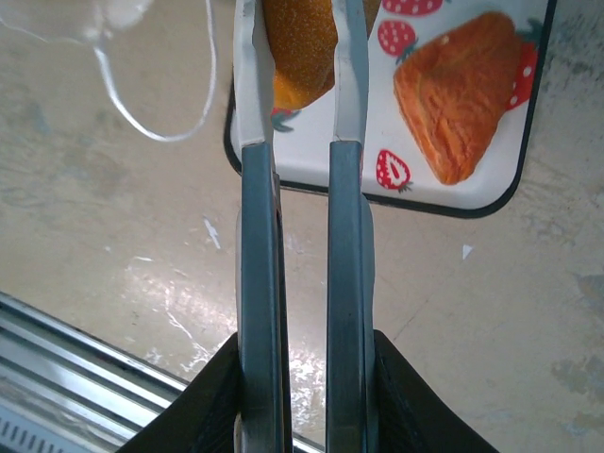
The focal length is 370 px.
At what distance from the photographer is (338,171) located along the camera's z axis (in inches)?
3.45

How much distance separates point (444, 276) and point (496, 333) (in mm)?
72

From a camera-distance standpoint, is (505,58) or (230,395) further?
(505,58)

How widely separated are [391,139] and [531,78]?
0.418 feet

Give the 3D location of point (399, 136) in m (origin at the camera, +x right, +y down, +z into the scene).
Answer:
(0.090, -0.081, 0.339)

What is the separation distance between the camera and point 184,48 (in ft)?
1.168

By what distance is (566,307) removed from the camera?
33.6 cm

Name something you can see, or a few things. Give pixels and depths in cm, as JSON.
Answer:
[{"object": "tray", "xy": [302, 142], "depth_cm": 34.7}, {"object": "flat pastry", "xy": [458, 94], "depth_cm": 28.9}]

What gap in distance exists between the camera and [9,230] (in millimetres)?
383

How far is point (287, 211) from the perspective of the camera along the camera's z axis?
355mm

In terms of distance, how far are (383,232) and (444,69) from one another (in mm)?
147

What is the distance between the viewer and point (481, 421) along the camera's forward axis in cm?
34.9

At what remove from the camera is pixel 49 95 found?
1.218 feet

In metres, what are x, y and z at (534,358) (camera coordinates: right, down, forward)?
(0.217, 0.125, 0.341)

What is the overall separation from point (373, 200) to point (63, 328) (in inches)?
13.56

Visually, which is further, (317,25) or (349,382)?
(317,25)

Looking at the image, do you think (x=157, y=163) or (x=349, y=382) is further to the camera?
(x=157, y=163)

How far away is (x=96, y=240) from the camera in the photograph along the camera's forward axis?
0.375m
